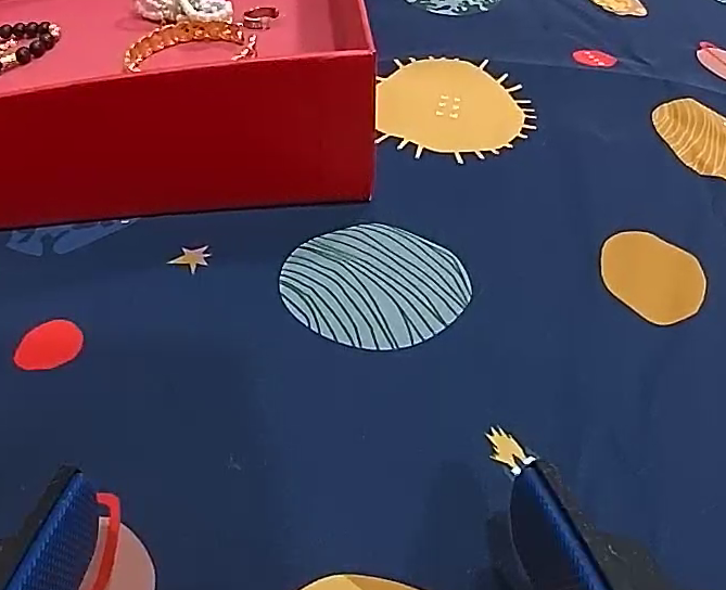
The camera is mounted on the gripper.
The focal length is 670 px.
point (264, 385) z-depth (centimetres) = 15.7
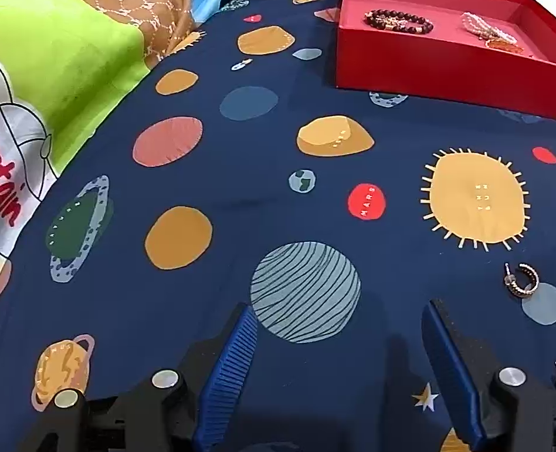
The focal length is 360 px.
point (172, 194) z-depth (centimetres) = 19.6
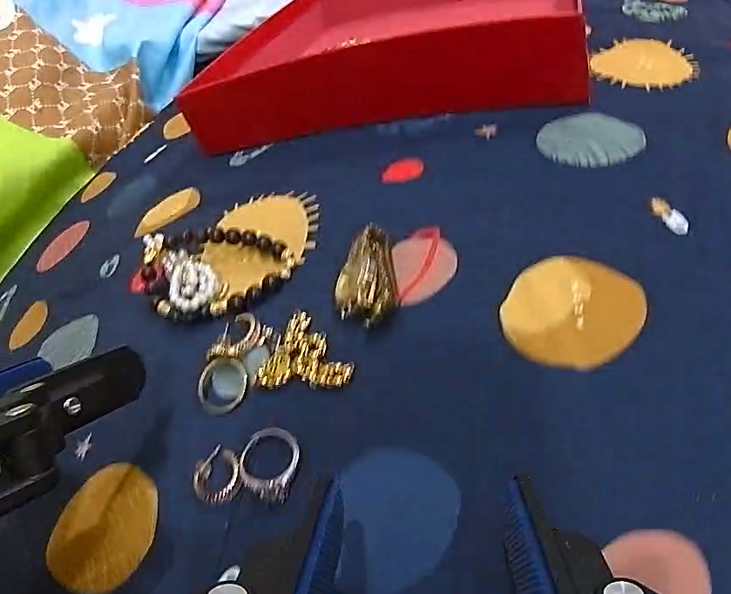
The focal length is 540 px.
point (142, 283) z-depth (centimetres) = 26.3
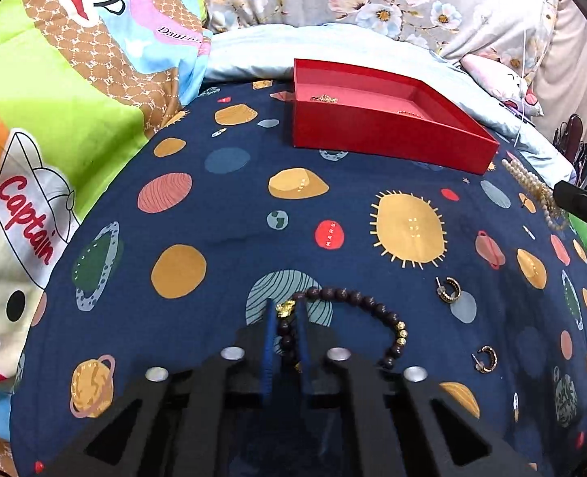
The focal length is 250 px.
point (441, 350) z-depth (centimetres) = 11.5
